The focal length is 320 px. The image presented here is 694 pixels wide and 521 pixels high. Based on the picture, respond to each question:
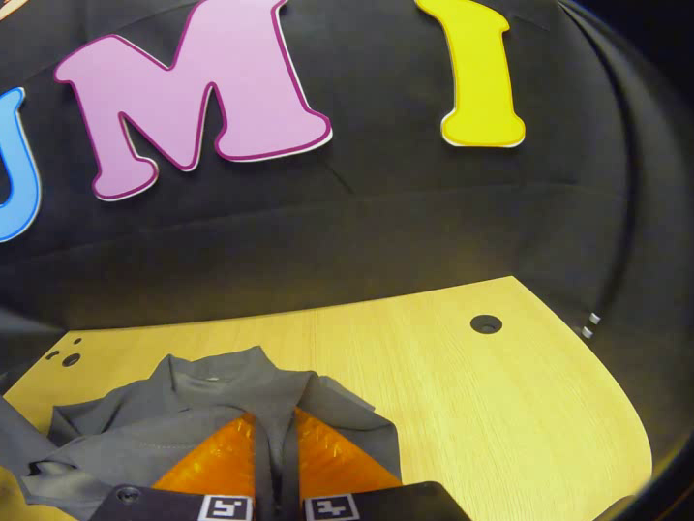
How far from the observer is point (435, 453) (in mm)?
285

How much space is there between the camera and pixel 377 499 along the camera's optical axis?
0.061m

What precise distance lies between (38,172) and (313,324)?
1.936ft

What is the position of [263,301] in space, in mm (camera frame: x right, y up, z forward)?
(-155, -88, 566)

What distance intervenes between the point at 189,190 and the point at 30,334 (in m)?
0.691

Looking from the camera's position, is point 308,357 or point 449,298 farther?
point 449,298

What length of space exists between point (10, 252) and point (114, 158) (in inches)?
15.06

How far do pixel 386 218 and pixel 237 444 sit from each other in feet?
1.438

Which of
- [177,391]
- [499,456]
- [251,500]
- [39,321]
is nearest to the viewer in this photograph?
[251,500]

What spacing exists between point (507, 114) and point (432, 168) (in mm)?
179

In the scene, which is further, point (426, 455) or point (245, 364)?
point (245, 364)

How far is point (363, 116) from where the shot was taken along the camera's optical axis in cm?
38.2

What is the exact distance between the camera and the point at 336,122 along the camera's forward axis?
0.381 metres

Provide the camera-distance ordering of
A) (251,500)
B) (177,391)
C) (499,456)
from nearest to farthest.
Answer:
(251,500), (499,456), (177,391)

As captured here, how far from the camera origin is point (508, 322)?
0.497m

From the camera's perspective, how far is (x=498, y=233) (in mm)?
553

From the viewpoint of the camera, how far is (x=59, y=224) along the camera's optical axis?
0.363 metres

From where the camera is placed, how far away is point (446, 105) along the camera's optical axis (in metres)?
0.386

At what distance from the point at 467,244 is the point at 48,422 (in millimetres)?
863

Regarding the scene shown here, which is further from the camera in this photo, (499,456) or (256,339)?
(256,339)

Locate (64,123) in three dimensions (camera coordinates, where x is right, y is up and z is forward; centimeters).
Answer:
(-39.8, 25.3, 27.7)

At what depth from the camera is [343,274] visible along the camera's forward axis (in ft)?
1.814

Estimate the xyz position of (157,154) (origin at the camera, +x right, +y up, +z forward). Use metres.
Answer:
(-0.255, 0.177, 0.355)
